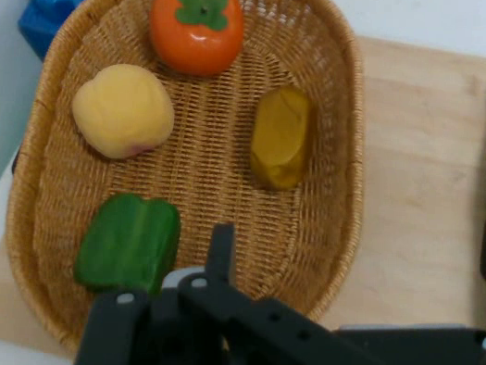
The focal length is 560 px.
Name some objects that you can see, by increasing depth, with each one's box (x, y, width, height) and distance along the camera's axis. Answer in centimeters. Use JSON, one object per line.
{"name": "green bell pepper", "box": [74, 194, 107, 100], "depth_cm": 41.3}
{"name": "yellow peach", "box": [72, 64, 102, 94], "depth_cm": 44.8}
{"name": "brown-yellow block", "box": [250, 86, 66, 104], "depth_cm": 44.8}

